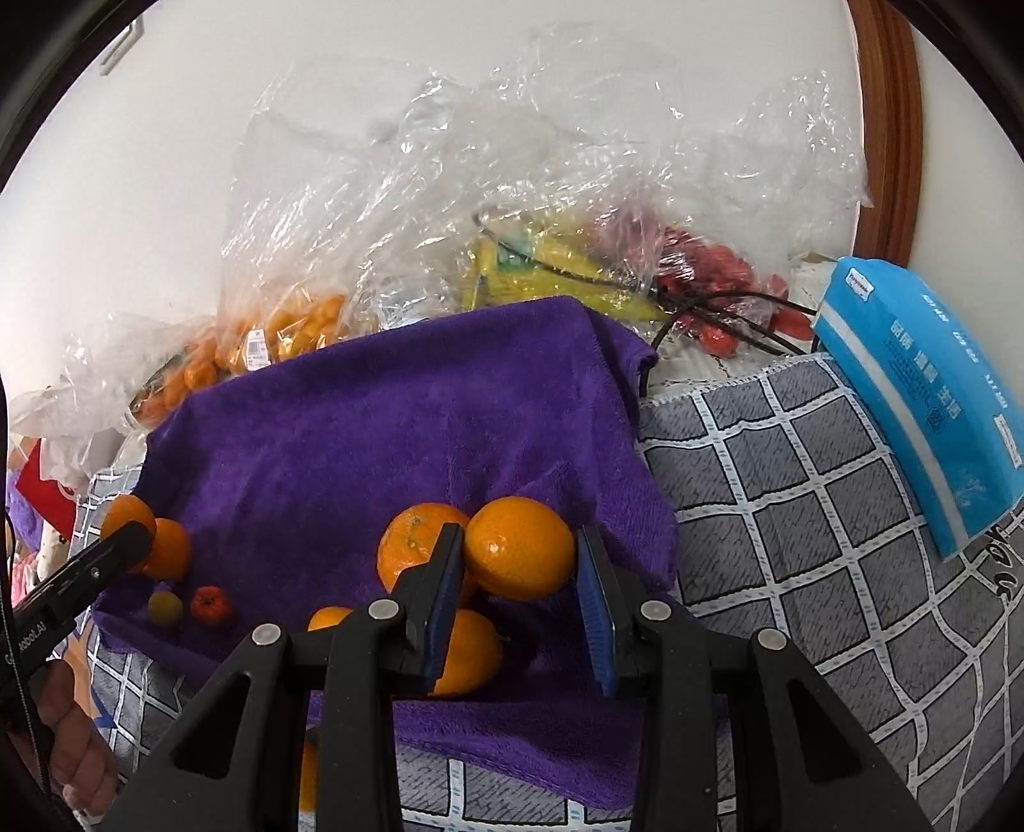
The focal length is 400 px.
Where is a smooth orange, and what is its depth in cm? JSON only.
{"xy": [520, 550], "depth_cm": 10.3}
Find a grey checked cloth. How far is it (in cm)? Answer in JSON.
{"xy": [805, 536], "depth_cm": 13.0}
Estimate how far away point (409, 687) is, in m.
0.063
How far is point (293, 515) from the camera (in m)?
0.189
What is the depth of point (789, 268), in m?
0.225
